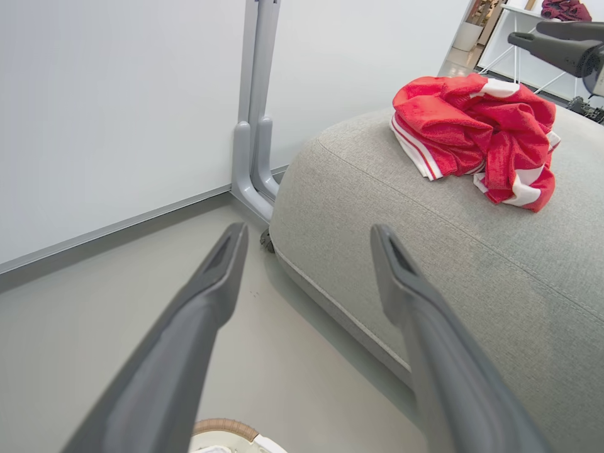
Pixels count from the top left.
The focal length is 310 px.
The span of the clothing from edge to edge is 0.12 m.
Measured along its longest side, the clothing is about 0.20 m.
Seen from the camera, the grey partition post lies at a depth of 0.71 m.
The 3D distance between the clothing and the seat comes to 0.17 m.
